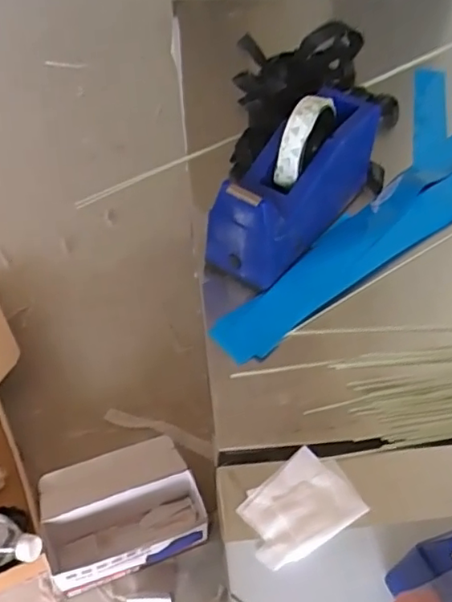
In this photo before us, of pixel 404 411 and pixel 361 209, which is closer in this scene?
pixel 404 411

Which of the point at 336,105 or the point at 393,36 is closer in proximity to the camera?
the point at 336,105

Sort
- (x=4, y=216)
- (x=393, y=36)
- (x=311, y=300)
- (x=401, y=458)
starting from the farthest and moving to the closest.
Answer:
(x=4, y=216)
(x=393, y=36)
(x=311, y=300)
(x=401, y=458)

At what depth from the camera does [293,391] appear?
469mm

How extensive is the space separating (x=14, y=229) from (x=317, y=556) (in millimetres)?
1046

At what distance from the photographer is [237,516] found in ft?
1.32

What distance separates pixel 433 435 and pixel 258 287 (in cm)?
19.6

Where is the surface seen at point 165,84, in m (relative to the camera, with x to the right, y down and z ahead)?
(-0.159, -0.570, 1.572)

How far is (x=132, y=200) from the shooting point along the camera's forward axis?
4.210ft

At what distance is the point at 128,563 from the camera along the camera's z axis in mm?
747

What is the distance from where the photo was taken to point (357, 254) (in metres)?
0.57

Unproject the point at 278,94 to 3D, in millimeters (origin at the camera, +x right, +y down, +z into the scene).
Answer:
(59, -230, 665)

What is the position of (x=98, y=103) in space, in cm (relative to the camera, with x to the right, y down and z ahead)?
(-35.2, -54.2, 164.0)

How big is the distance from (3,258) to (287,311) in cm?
84.9

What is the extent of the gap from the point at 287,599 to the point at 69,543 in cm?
54.6

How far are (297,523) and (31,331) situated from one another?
0.78 meters

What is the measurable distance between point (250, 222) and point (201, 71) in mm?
679

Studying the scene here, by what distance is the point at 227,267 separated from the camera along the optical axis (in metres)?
0.54

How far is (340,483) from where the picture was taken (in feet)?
1.36

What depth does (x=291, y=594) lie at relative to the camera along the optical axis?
36.8 centimetres

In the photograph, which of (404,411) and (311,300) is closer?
(404,411)

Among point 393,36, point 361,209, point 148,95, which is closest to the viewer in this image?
point 361,209

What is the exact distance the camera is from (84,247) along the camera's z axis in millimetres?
1210
